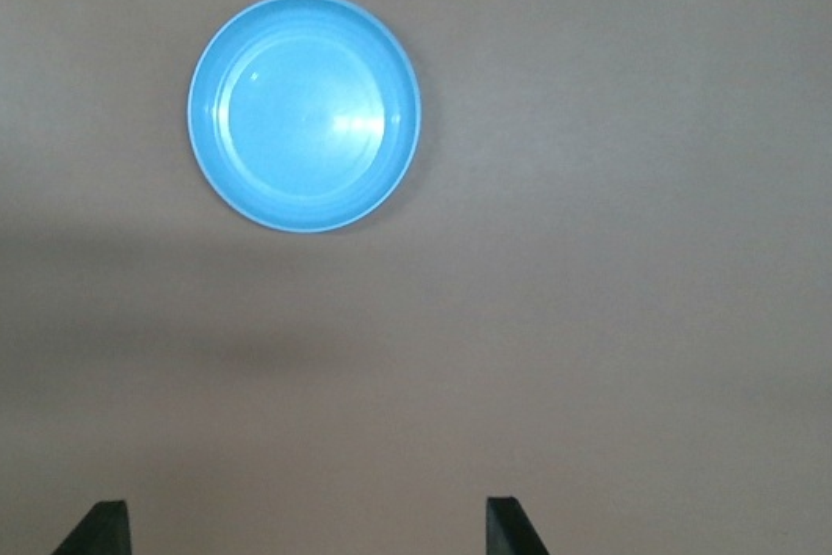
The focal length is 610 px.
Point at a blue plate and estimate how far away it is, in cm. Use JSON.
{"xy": [303, 115], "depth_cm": 53.1}
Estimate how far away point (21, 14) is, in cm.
53.3
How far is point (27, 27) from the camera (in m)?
0.53
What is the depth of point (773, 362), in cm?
55.7
